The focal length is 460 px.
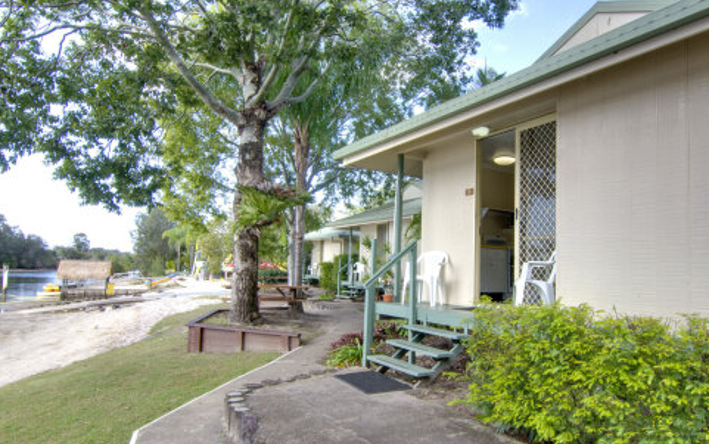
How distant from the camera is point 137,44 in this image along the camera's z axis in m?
10.4

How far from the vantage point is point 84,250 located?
7664 centimetres

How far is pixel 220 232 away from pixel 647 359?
34.2 metres

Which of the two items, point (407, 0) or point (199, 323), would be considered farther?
point (407, 0)

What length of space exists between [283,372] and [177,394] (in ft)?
4.32

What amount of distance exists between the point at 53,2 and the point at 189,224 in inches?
403

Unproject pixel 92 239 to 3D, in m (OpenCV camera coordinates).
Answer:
(-44.40, 3.18, 83.01)

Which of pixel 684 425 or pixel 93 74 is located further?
pixel 93 74

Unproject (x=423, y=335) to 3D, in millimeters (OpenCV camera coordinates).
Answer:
(916, 1481, 5865)

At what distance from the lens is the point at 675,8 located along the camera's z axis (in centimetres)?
317

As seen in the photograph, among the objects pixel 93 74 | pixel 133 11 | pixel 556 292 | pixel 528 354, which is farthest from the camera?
pixel 93 74

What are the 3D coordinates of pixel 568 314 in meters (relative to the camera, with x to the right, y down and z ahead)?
(1.43, 0.62, 2.93)

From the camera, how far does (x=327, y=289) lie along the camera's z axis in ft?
57.9

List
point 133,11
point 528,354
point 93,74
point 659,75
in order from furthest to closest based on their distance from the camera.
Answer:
point 93,74
point 133,11
point 659,75
point 528,354

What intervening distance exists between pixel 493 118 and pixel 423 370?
3053 mm

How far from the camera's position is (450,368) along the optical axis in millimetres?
4984

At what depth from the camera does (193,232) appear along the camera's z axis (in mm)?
18554

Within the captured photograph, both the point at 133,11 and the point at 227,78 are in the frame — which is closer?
the point at 133,11

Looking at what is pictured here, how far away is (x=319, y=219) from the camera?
21.5m

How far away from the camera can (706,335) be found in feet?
7.60

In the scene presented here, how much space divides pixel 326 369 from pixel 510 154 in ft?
13.2

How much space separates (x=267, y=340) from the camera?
8231 mm

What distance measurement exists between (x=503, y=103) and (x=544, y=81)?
1.78ft
